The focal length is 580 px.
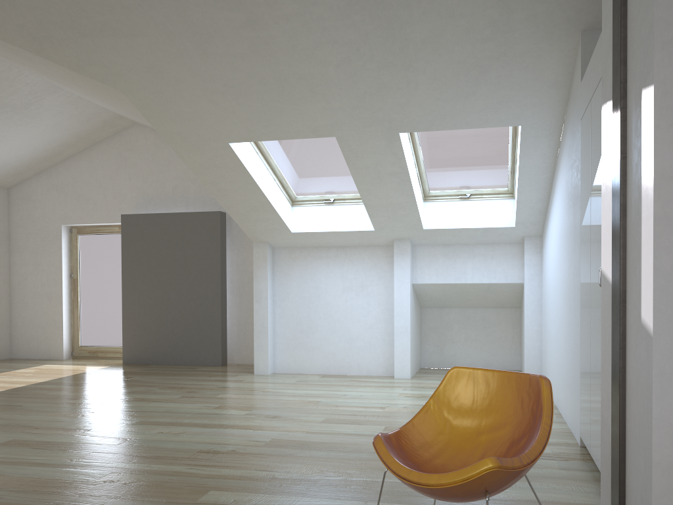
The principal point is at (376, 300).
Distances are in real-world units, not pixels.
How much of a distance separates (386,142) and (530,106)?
131 centimetres

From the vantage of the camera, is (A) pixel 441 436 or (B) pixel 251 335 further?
(B) pixel 251 335

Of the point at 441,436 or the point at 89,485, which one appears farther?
the point at 89,485

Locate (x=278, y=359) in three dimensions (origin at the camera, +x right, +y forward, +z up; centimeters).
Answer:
(-129, 770, -77)

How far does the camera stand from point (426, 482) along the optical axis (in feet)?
7.14

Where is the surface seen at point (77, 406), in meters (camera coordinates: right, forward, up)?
(-2.84, 5.54, -1.00)

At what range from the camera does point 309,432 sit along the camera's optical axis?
4.47 m

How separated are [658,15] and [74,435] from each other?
452 centimetres

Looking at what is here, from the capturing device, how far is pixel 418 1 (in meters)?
3.85

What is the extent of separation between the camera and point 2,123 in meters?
7.72

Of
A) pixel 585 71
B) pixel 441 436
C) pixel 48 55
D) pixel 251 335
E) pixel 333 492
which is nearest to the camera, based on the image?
pixel 441 436

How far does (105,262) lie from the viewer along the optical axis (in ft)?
30.8

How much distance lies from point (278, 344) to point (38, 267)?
182 inches

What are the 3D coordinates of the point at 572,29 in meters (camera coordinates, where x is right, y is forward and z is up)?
(1.33, 3.97, 1.85)

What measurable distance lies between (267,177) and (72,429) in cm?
323

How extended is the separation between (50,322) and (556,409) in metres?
8.01

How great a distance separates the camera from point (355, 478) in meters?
3.37

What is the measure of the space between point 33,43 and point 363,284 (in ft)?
13.9

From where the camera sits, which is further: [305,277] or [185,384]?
[305,277]

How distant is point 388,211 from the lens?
654 cm

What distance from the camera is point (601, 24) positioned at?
3.92 m

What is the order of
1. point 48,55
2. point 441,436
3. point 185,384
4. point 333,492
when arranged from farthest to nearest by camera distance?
point 185,384, point 48,55, point 333,492, point 441,436

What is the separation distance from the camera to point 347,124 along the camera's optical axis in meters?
5.13
